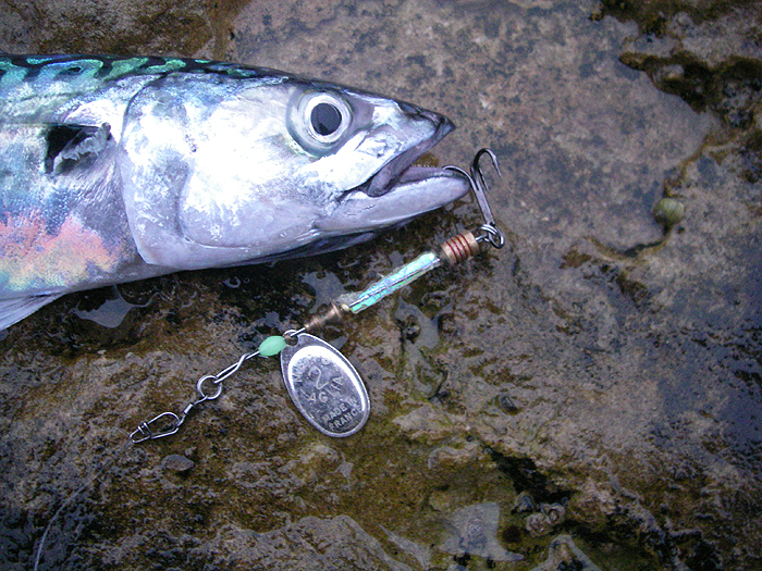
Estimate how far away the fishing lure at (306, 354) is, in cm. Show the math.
Edges: (138, 442), (490, 150)
Physical span ~ 9.6 cm
Span in the image = sqrt((490 - 138)**2 + (442 - 150)**2) = 457 px
Focal length ~ 840 px
Distance = focal length * physical span / span in the image = 840 * 9.6 / 457 = 17.6 cm
